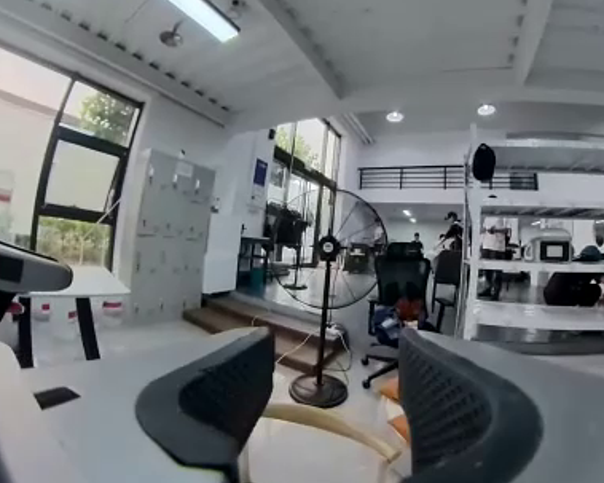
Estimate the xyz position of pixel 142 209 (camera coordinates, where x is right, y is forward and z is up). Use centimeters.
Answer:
(-173.4, 242.1, 29.8)

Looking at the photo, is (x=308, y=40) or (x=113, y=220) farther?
(x=113, y=220)

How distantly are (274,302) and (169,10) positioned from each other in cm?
343.8

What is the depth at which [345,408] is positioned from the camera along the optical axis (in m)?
1.514

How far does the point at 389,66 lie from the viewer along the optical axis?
2.029 metres

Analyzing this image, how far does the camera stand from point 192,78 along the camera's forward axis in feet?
8.734

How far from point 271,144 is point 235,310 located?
3235 mm

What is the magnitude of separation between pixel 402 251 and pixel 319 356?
1.207m

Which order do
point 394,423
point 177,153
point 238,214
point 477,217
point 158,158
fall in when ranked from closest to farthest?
point 394,423
point 477,217
point 158,158
point 177,153
point 238,214

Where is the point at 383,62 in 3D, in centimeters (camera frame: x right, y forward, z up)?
(80.7, 199.7, 184.8)

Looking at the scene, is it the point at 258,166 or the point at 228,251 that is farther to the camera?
the point at 258,166

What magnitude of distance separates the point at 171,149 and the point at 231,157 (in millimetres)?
1087

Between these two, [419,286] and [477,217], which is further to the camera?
[419,286]

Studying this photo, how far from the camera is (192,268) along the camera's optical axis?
9.970 ft

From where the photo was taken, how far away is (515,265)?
1266 millimetres

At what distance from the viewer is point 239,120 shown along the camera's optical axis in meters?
3.521

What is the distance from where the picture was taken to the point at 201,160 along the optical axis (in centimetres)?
341.8

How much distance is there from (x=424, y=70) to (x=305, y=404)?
3.239 meters

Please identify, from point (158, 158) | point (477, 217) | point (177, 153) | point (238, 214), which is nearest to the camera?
point (477, 217)

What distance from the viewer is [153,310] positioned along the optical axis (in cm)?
264.8

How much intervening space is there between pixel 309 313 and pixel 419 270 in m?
1.383

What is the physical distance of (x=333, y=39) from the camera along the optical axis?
1790 millimetres

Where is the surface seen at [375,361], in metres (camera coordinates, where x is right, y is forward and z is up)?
(0.670, 2.176, -1.166)
